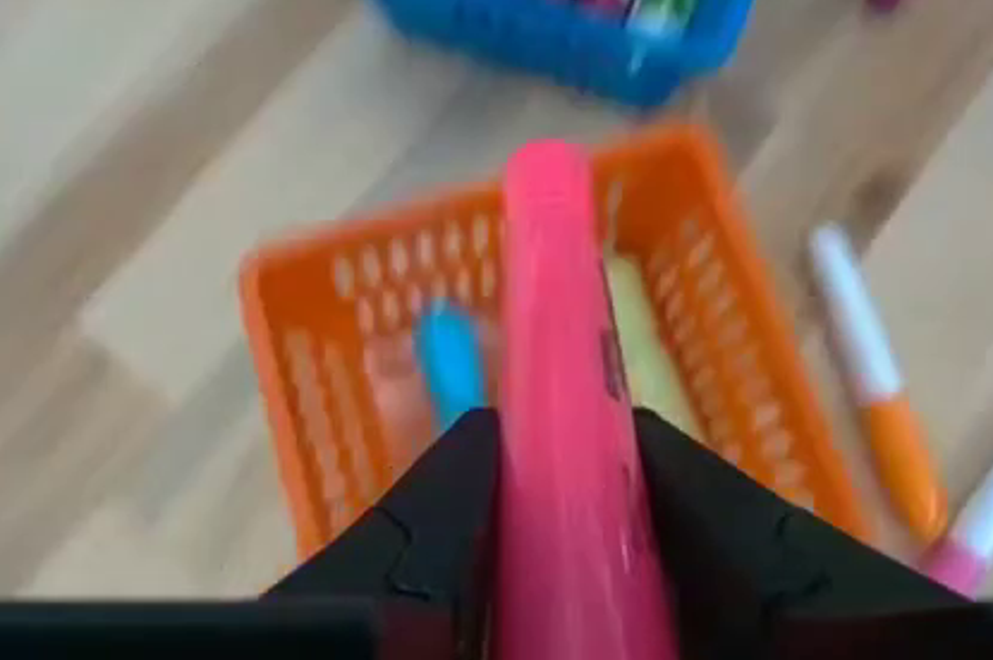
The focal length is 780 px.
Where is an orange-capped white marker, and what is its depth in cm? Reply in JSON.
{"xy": [888, 422], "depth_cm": 20.9}
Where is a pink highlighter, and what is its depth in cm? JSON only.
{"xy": [587, 654], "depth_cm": 6.9}
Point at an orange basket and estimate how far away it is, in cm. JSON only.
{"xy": [336, 285], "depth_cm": 17.9}
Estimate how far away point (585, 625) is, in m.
0.071
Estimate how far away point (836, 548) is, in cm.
6.7
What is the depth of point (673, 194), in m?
0.187
